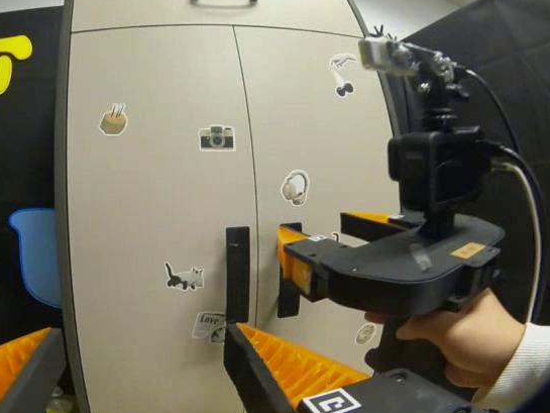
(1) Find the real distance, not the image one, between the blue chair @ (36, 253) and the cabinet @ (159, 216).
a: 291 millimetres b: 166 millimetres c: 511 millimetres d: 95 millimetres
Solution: c: 511 millimetres
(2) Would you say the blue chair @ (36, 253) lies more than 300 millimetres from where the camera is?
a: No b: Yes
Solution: b: Yes
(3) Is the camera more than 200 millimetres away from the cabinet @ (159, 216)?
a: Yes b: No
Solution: a: Yes
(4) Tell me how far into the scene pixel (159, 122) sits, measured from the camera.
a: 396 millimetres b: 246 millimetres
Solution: a: 396 millimetres
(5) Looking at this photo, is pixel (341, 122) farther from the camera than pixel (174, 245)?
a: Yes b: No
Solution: a: Yes
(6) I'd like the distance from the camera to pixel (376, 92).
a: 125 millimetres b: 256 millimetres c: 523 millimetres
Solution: c: 523 millimetres
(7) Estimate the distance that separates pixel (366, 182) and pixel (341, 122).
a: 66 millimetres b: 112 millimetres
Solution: b: 112 millimetres
